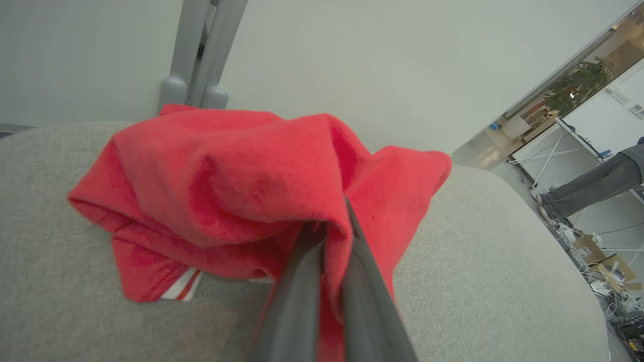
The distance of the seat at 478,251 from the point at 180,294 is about 35.3 centimeters.
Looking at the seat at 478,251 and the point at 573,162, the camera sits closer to the seat at 478,251.
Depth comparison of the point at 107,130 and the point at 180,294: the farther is the point at 107,130.
